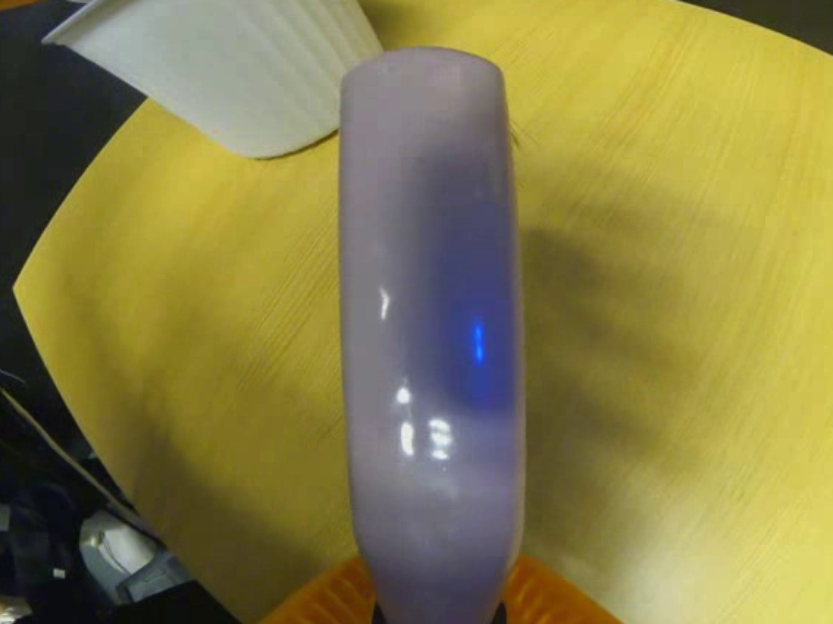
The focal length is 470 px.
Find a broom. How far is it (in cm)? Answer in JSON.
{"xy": [432, 342], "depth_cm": 8.4}
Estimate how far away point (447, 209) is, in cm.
8.1
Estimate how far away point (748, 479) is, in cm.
16.9
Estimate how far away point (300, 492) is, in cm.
23.3
